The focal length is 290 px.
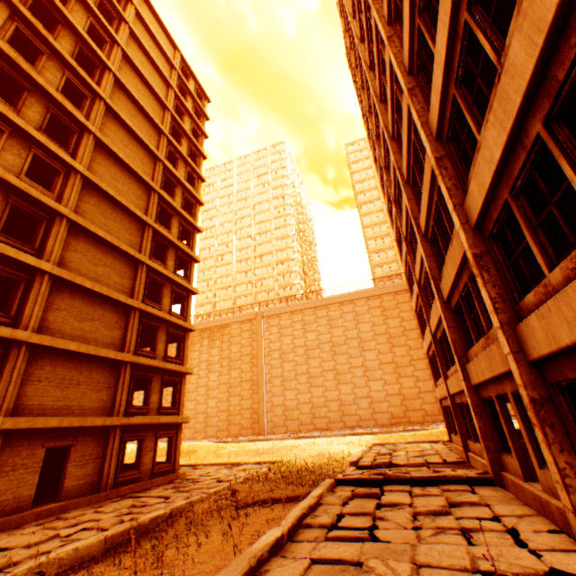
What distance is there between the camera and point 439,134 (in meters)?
7.71

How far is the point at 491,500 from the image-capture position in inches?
276

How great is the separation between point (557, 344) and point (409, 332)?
3752 cm

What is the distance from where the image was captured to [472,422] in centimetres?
1152

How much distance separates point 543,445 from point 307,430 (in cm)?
3777

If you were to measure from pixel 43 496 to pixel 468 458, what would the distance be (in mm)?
19036

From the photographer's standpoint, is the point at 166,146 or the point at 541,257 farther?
the point at 166,146

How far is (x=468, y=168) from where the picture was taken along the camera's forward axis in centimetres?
723

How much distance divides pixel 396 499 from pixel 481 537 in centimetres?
277

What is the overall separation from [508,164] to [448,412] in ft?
51.9

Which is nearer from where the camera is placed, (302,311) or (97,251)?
(97,251)

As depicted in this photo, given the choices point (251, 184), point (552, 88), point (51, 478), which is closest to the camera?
point (552, 88)

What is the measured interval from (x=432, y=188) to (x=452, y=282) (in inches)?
125

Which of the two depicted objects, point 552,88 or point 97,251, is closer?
point 552,88

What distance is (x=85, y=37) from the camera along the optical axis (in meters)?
17.2

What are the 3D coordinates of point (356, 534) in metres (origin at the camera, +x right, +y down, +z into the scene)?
(1.32, 4.73, 5.53)

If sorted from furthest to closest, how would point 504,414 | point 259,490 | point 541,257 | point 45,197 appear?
1. point 45,197
2. point 259,490
3. point 504,414
4. point 541,257

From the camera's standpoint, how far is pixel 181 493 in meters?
13.0

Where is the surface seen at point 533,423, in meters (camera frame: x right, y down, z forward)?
(4.42, 2.44, 5.19)

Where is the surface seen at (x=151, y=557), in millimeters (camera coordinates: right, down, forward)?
(-3149, 6226, 6652)

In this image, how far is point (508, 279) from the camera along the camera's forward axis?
18.9 feet

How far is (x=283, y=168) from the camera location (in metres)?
72.9

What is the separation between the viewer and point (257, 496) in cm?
1034
